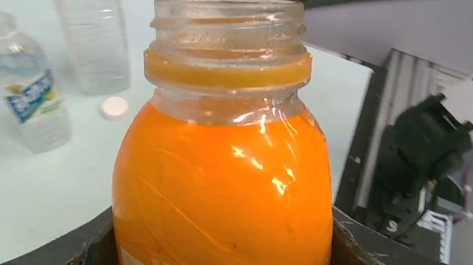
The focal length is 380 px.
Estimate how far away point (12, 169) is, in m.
0.504
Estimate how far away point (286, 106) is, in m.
0.091
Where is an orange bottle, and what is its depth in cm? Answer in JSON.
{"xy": [222, 201], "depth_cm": 8.2}
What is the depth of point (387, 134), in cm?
58.5
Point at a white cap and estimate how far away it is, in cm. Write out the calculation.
Position in the image: (113, 108)
Edge pixels: (105, 117), (123, 99)
Span in pixels = √((123 − 105)² + (117 − 99)²) = 25 px
Physical span ≈ 4.1 cm
Depth = focal length × physical span / span in pixels = 380 × 4.1 / 25 = 62.3 cm
